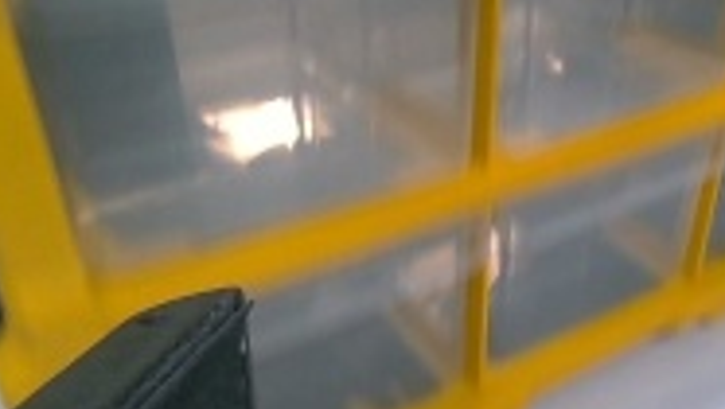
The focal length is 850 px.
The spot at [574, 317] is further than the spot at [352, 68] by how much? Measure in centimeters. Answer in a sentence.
Depth difference is 10.8 centimeters.
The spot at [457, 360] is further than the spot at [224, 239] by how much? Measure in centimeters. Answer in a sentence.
Depth difference is 7.7 centimeters.
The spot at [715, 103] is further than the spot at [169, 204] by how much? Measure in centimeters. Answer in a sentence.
Depth difference is 9.0 centimeters.
